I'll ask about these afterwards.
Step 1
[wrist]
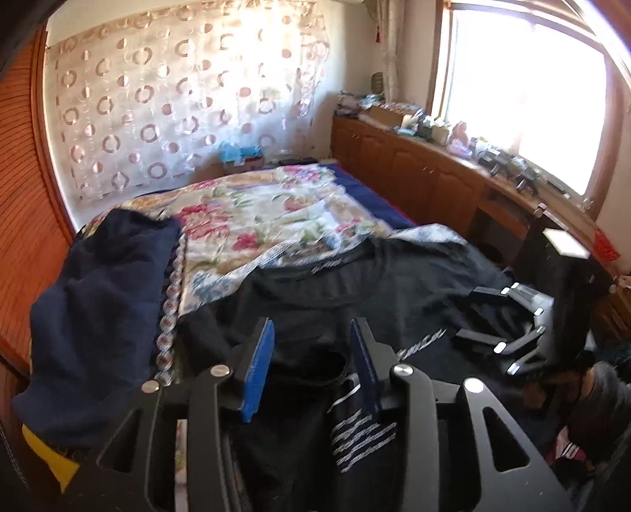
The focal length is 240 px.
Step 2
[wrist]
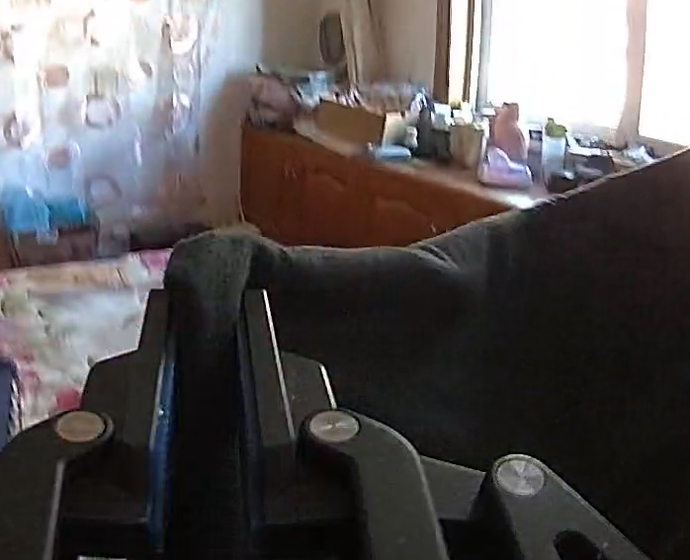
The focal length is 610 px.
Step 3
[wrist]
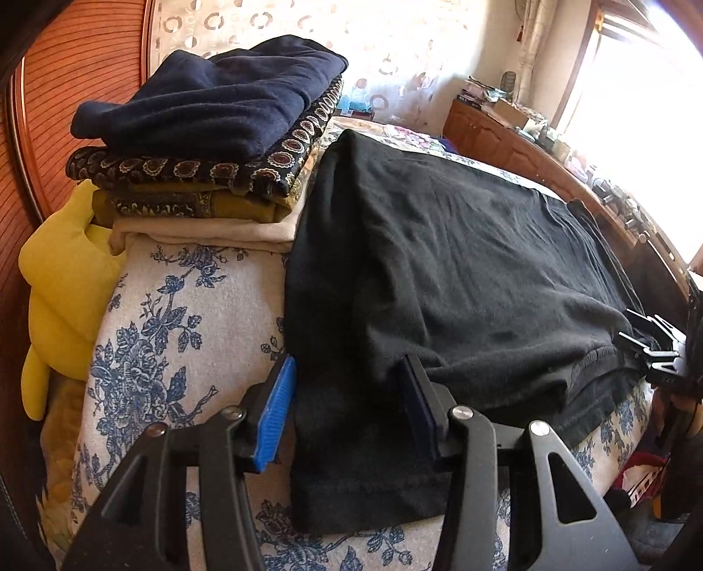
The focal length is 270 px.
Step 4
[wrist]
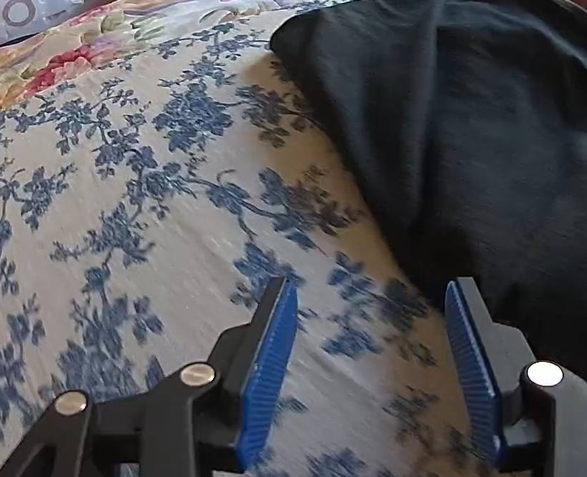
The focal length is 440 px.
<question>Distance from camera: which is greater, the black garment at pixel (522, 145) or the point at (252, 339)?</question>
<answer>The black garment at pixel (522, 145), I'd say.</answer>
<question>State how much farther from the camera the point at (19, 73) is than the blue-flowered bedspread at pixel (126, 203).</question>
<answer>Just about 2.4 feet.</answer>
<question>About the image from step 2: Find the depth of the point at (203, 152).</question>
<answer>That's 7.9 feet.</answer>
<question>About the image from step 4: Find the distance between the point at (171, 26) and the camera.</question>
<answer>3.3 feet.</answer>
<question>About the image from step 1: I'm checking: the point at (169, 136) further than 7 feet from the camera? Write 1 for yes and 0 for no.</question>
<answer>0</answer>
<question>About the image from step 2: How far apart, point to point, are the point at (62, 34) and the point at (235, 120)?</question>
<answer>Around 2.7 feet, point to point.</answer>
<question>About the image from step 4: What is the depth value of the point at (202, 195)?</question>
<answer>Its depth is about 0.8 feet.</answer>
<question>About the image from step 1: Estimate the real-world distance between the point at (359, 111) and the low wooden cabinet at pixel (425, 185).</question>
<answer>roughly 2.8 feet</answer>
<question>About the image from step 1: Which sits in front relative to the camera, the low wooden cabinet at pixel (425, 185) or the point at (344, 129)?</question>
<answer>That's the low wooden cabinet at pixel (425, 185).</answer>
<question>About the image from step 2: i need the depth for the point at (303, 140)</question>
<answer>About 7.3 feet from the camera.</answer>
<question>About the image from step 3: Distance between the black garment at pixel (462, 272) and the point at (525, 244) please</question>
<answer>About 0.4 feet.</answer>
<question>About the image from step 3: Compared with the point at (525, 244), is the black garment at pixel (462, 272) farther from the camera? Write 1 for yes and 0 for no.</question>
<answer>0</answer>
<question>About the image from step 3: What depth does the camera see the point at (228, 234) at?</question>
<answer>Somewhere near 0.5 feet.</answer>
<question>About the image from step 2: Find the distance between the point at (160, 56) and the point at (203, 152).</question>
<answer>Straight line: 1.5 feet.</answer>
